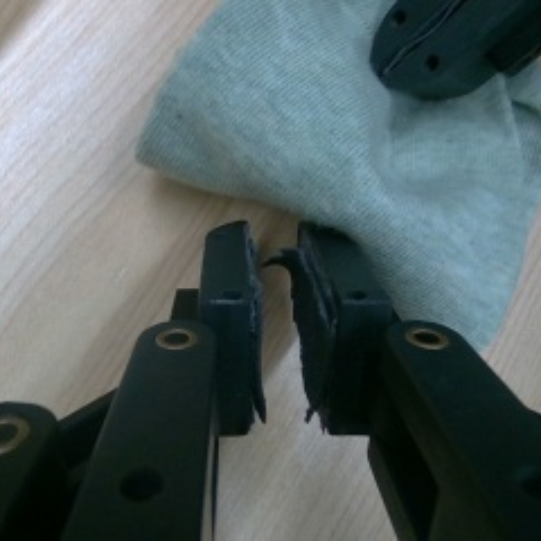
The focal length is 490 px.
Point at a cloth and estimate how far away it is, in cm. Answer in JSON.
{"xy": [280, 129], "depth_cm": 8.4}
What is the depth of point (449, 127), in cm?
10.2
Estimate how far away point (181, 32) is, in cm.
12.1
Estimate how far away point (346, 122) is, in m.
0.084
